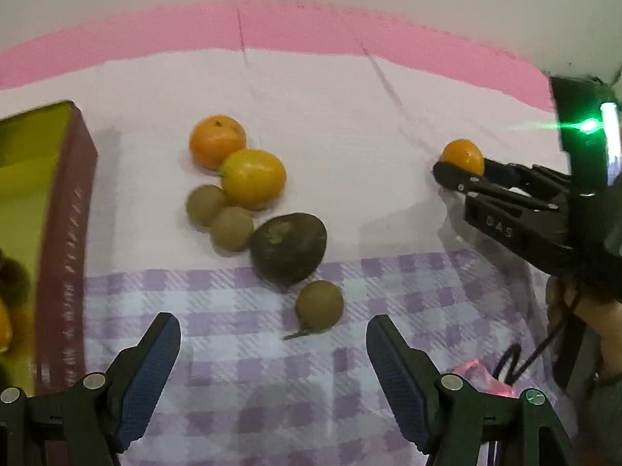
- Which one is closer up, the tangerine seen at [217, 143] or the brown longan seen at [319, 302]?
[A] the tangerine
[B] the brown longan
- B
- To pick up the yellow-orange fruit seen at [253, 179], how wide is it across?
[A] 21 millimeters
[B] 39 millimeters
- B
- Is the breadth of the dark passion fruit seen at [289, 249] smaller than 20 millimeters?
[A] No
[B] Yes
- A
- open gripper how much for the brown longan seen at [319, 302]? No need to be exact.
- 24 millimeters
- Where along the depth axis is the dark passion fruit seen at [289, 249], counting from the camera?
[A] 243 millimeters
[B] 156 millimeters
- B
